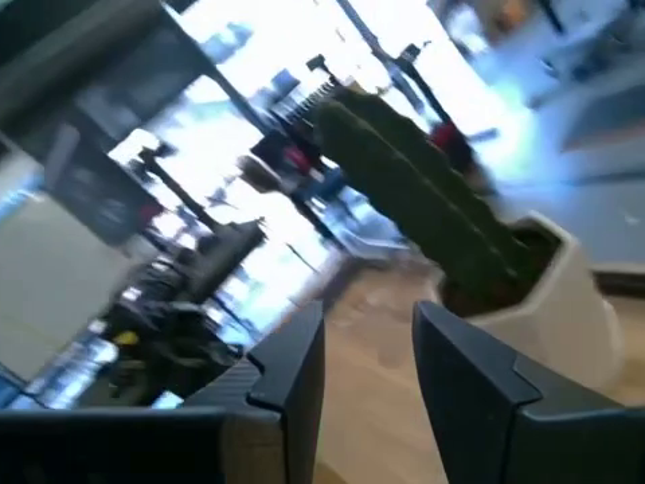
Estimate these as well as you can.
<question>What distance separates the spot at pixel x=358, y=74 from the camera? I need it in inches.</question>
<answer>138.9 in.</answer>
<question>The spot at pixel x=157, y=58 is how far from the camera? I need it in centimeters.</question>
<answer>330.7 cm.</answer>
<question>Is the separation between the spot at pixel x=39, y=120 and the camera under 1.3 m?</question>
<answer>No.</answer>
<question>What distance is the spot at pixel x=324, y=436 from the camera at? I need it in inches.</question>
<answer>23.6 in.</answer>
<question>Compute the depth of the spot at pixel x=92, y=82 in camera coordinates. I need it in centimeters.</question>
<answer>316.0 cm.</answer>
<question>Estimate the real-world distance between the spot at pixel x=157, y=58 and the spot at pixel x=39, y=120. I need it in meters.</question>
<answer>0.941 m.</answer>
